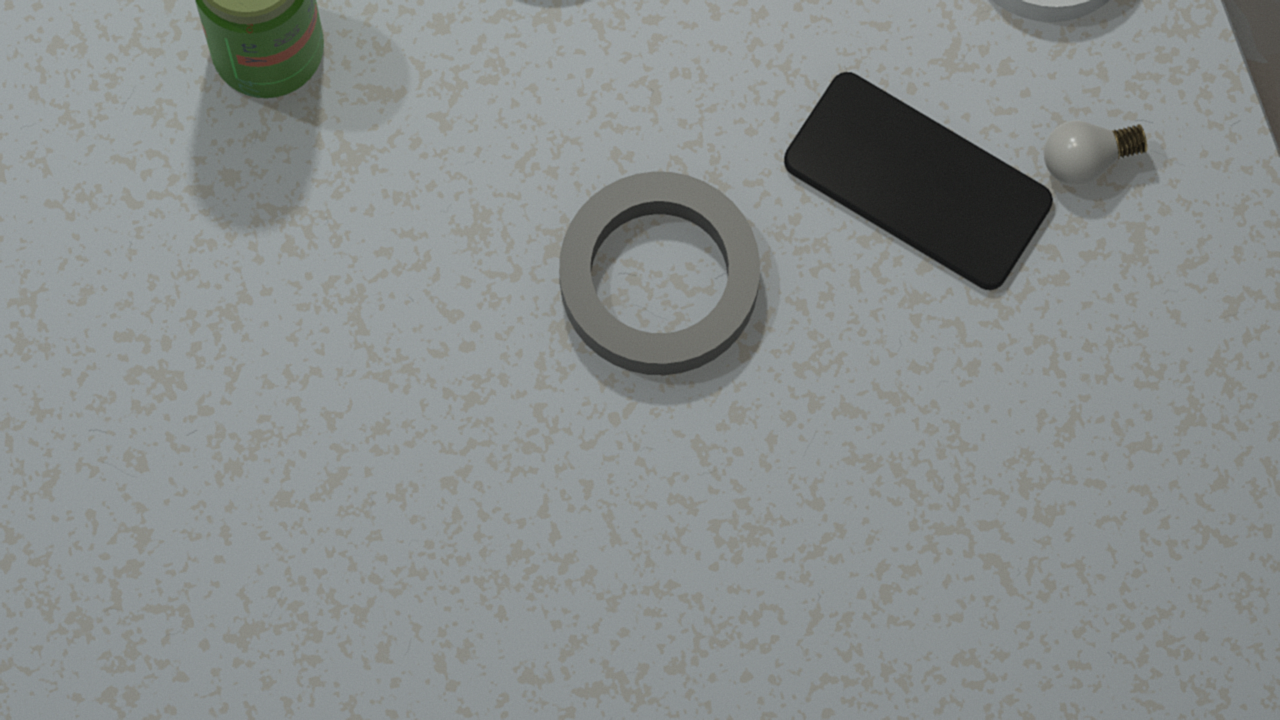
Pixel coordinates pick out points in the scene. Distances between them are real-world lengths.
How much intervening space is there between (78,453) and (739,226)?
383 millimetres

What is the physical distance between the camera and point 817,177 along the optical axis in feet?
7.21

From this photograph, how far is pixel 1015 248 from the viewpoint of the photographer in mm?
2186

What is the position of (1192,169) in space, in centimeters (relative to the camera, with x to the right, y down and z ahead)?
(30.9, -10.6, 220.7)

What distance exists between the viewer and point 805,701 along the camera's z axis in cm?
212.4

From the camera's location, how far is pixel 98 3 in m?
2.23

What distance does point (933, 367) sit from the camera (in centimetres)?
217.5

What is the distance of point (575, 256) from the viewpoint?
7.108 ft

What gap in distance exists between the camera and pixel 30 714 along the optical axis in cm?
212.0

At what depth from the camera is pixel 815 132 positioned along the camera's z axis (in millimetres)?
2204

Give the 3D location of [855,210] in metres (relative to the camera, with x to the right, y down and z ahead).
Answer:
(0.120, -0.083, 2.194)

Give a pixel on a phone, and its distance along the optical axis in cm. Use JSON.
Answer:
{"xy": [918, 180], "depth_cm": 219.6}

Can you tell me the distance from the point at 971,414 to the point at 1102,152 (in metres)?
0.16

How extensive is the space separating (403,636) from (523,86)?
32.1 centimetres

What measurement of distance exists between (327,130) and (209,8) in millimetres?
133
